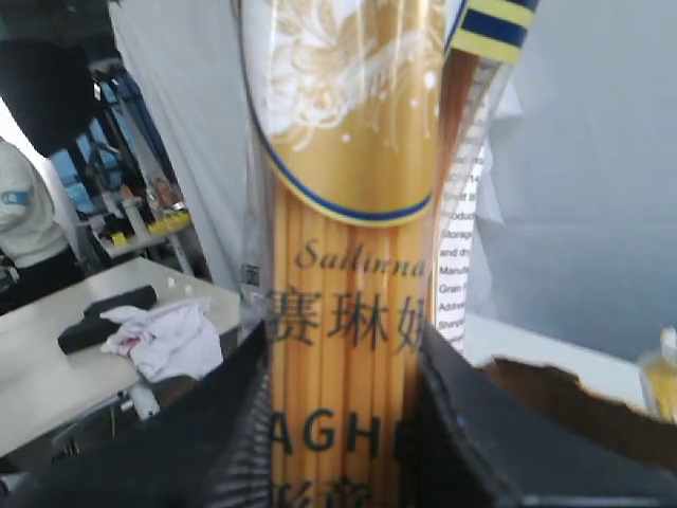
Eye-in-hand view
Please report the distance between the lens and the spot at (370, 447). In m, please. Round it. 0.09 metres or so.
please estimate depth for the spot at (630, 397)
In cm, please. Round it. That's 70 centimetres.
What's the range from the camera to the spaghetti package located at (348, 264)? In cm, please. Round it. 9 centimetres or so.
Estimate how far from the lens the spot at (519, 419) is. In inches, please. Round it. Roughly 3 inches.
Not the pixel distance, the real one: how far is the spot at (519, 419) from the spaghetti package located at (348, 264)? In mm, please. Looks like 35 millimetres.
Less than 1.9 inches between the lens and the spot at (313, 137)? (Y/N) N
